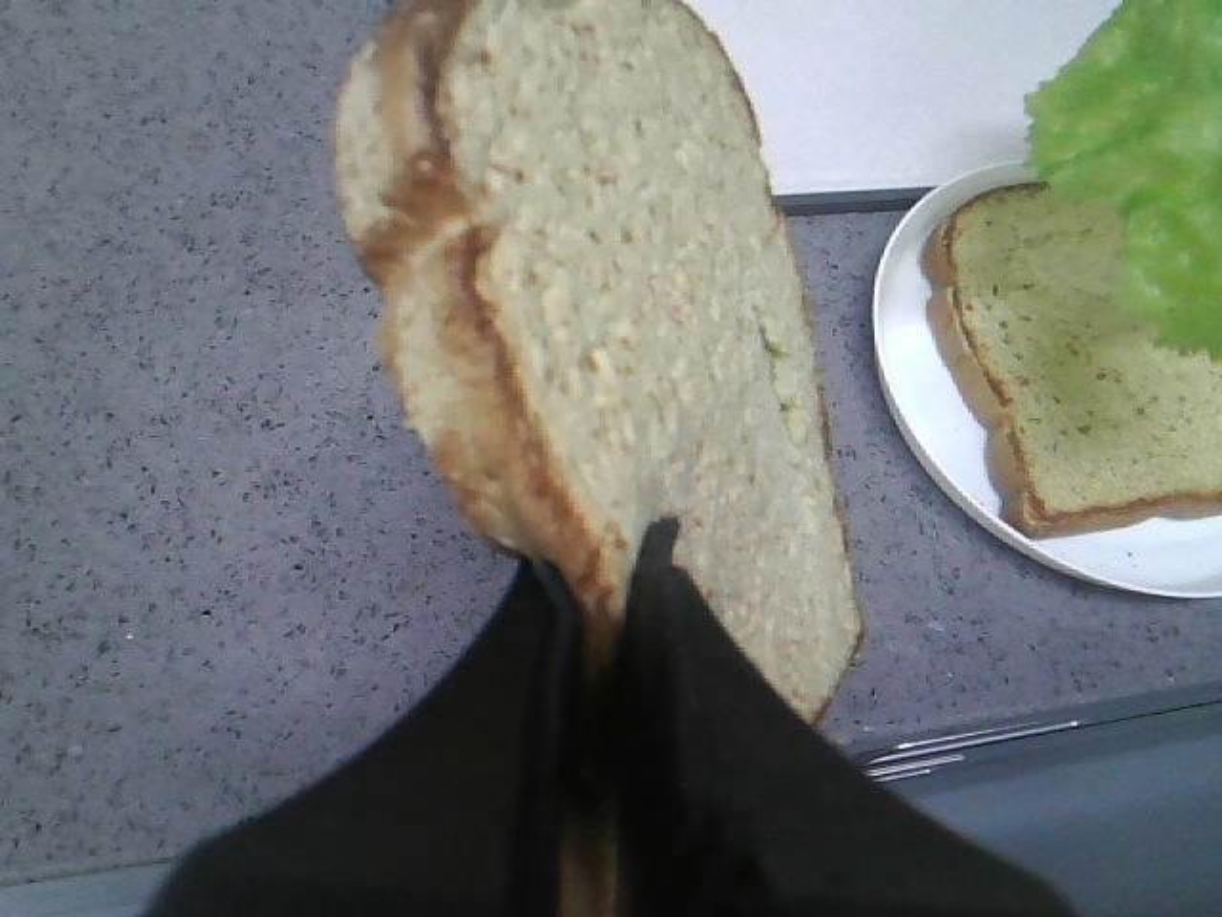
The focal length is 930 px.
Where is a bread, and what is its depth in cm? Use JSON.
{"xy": [1100, 419], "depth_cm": 32.5}
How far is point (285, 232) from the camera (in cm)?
35.1
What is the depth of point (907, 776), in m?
0.284
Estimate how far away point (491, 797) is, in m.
0.066
